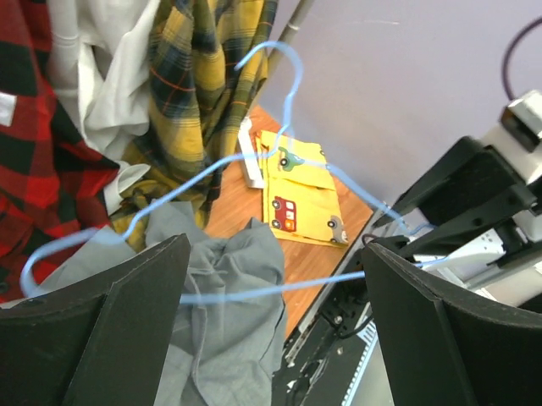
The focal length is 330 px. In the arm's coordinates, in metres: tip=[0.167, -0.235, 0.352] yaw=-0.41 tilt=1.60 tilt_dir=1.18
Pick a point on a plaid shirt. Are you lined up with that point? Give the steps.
Plaid shirt: at (53, 178)
Spot straight below the gripper: (143, 394)
Gap right in the image ≈ -0.149 m
Gap up in the image ≈ 0.133 m
Image right, in the arm's axes = (cos(yaw), sin(yaw)) = (cos(-0.41), sin(-0.41)) = (0.917, -0.399)
Image up, in the arm's axes = (-sin(yaw), cos(yaw)) = (0.399, 0.917)
Move = gap right × image right + gap up × image up = -0.149 × (0.917, -0.399) + 0.133 × (0.399, 0.917) = (-0.084, 0.181) m
Target = tip + move = (0.167, -0.235) + (-0.084, 0.181) = (0.083, -0.054) m
Distance to move = √((-0.084)² + 0.181²) = 0.200 m
Lined up (within 0.02 m)? 0.200 ≥ 0.02, so no
